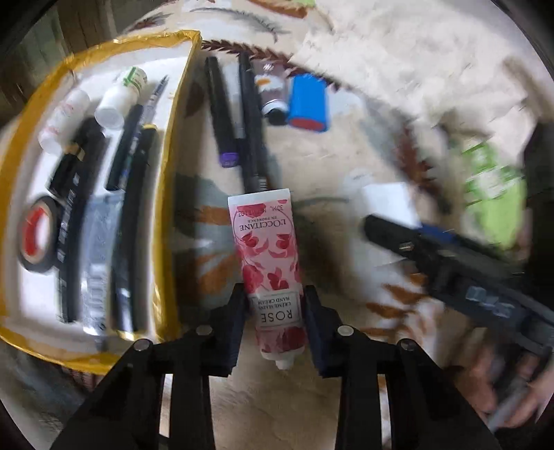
### Is the hand cream tube more than 1.9 centimeters in width? Answer yes or no.
yes

### I want to know how far the tray is from the camera.
10.5 centimeters

